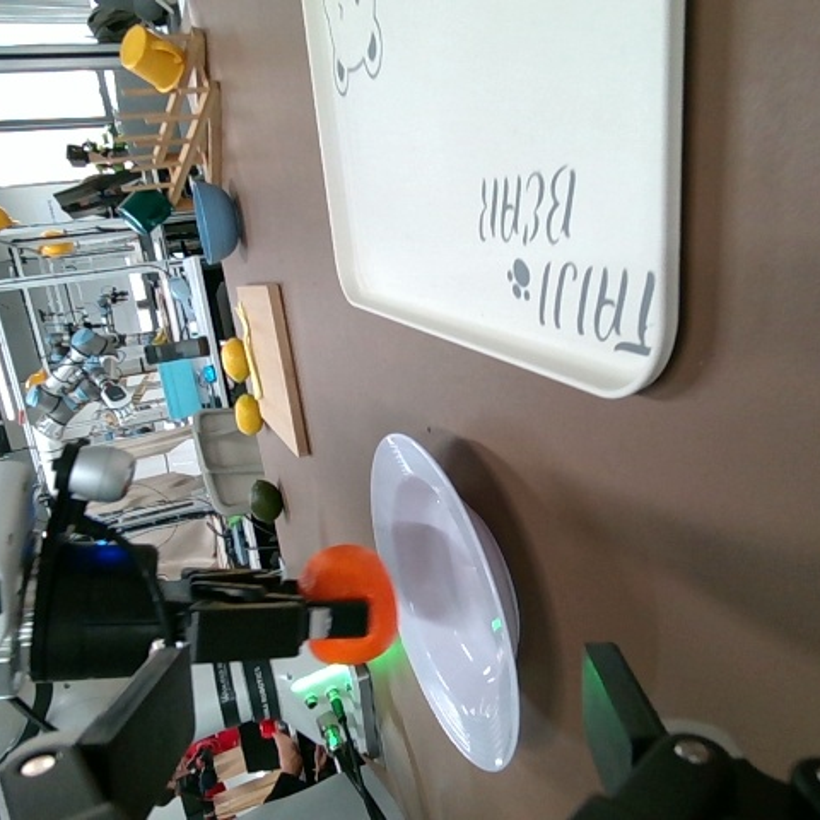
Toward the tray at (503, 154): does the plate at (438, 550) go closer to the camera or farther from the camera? Closer.
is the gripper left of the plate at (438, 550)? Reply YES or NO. YES.
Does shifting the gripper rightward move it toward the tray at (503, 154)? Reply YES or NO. YES.
